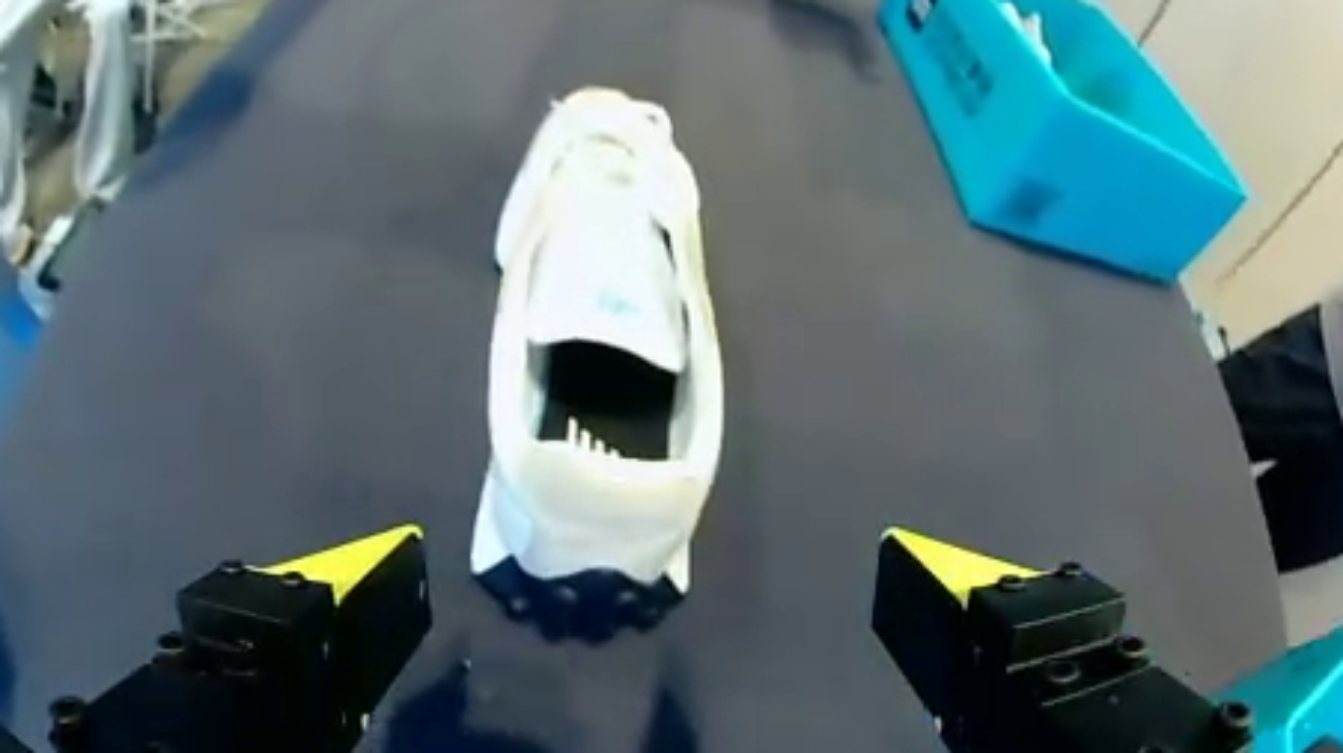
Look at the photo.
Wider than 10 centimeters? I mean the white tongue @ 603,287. No
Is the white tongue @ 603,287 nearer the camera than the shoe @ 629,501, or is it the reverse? shoe
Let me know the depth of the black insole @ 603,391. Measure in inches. 10.7
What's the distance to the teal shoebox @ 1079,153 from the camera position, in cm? 39.0
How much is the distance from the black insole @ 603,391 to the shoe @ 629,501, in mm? 106
